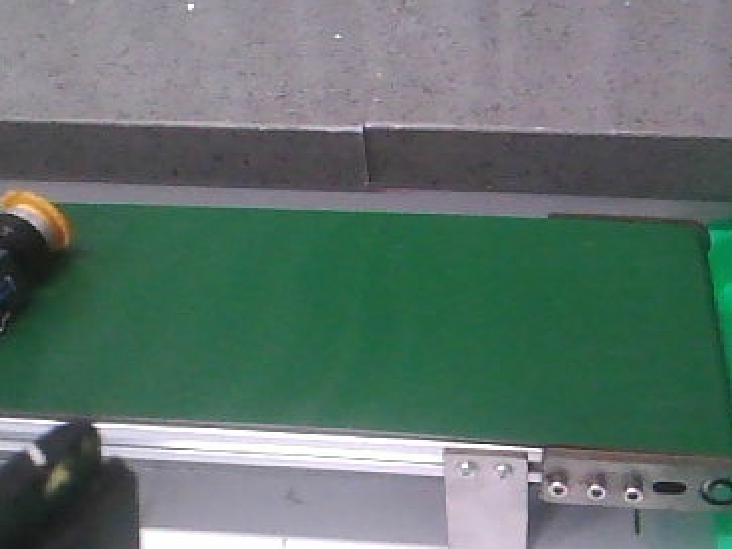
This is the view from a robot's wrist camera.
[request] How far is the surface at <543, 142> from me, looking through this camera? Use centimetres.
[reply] 52.6cm
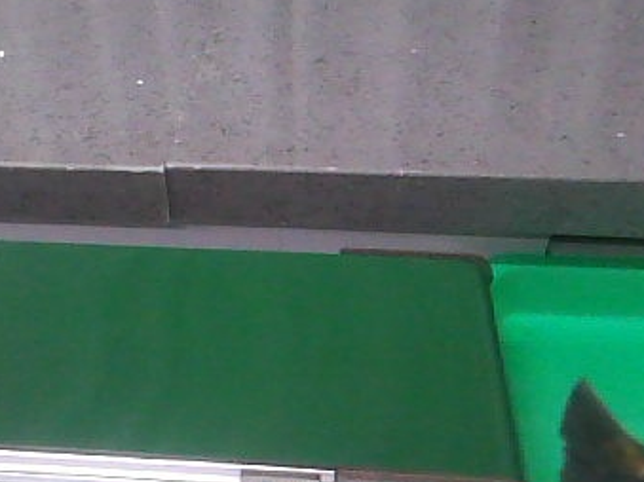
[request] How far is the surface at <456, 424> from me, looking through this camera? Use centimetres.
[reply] 41.4cm
